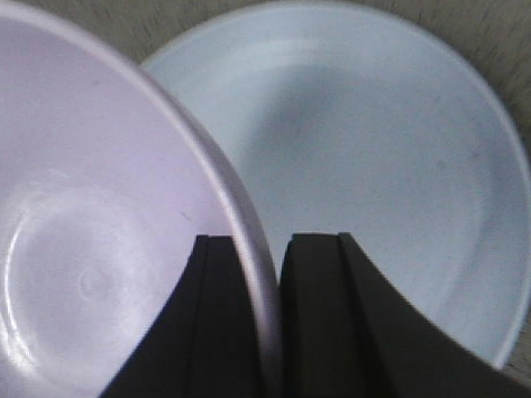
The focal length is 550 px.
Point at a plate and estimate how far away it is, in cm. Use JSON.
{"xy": [354, 126], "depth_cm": 28.6}
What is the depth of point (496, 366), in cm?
21.7
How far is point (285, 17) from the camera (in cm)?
28.9
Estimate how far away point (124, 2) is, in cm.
38.3
